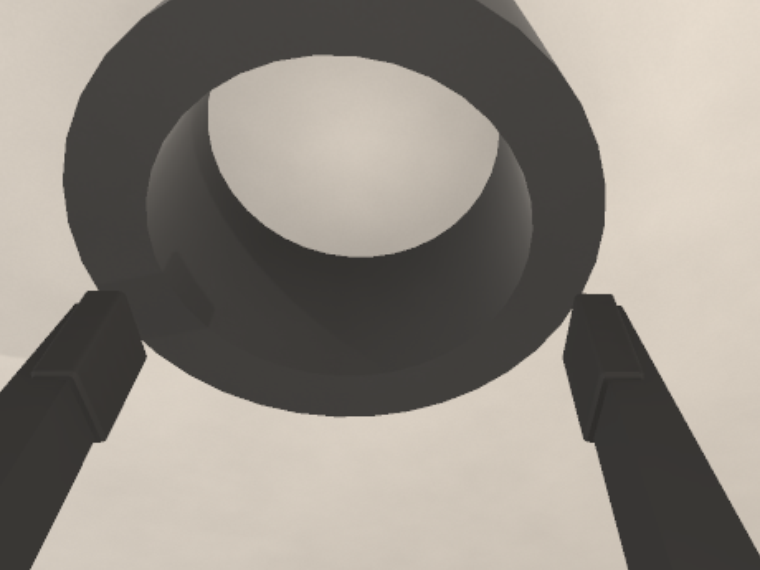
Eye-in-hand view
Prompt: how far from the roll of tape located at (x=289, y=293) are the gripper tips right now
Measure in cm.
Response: 6.8

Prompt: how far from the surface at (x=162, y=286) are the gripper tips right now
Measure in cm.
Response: 5.1

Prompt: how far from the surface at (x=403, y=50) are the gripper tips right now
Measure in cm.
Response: 4.6

